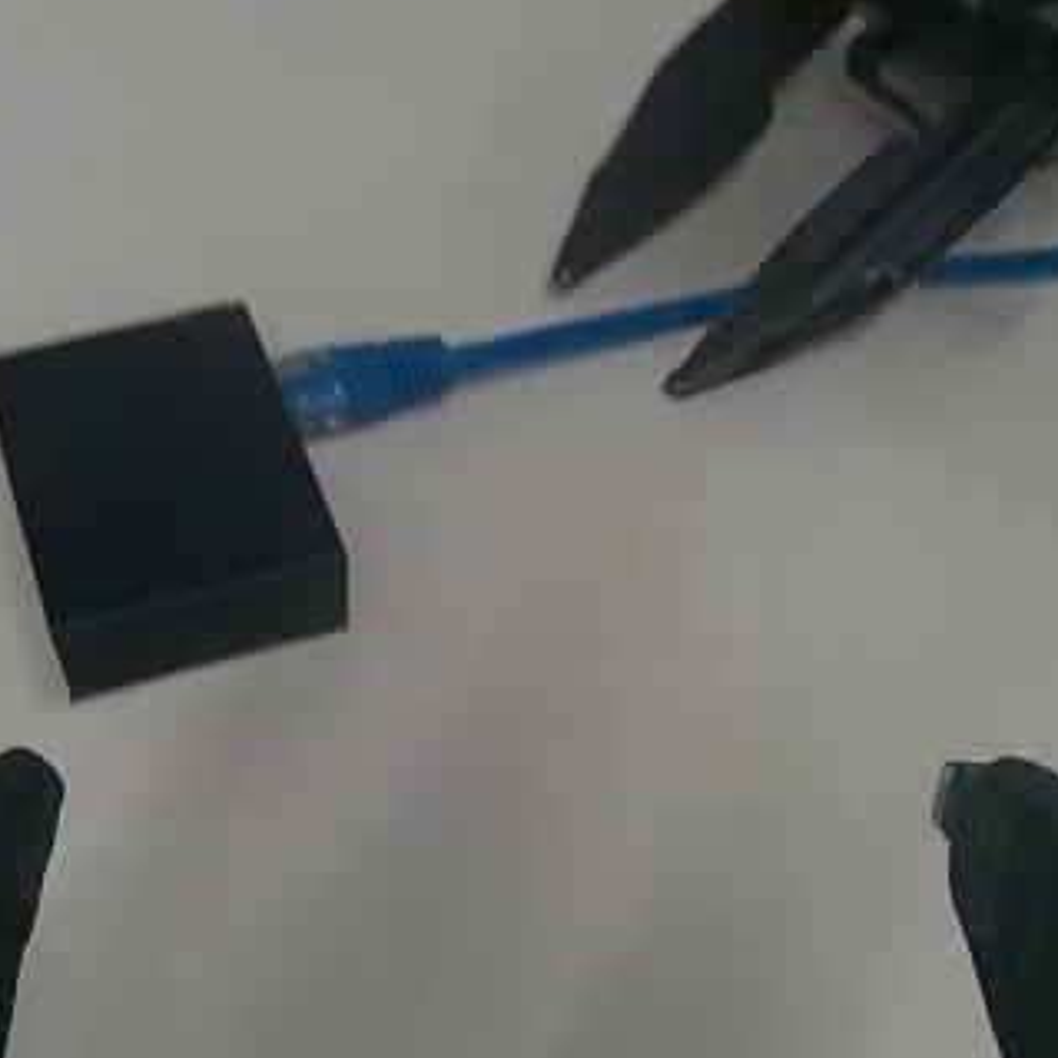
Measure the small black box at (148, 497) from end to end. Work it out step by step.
Actual span ≈ 4.2 cm
Opposite edges: (25, 530), (307, 455)
Span in pixels = √((307 - 25)² + (530 - 455)²) = 292 px
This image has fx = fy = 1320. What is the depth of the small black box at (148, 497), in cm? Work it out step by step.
Distance = focal length × actual span / span in pixels = 1320 × 4.2 / 292 = 19.0 cm
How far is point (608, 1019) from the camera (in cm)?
17.0
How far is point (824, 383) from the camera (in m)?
0.22
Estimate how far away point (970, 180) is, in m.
0.20
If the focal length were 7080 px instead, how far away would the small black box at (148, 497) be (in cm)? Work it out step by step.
Distance = focal length × actual span / span in pixels = 7080 × 4.2 / 292 = 101.8 cm
